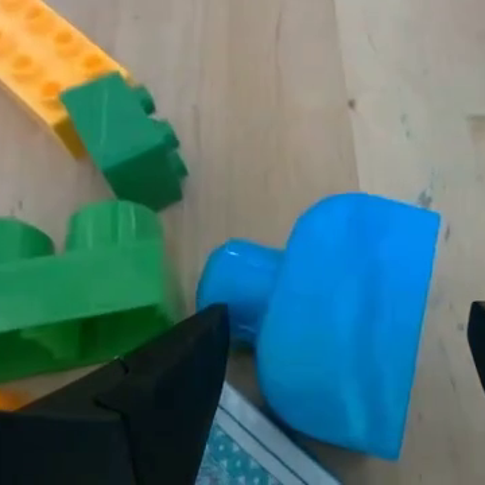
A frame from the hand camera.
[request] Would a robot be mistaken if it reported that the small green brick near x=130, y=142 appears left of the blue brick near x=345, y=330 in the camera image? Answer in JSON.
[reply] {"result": "no"}
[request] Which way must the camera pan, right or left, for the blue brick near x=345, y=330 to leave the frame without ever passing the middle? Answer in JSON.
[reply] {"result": "left"}
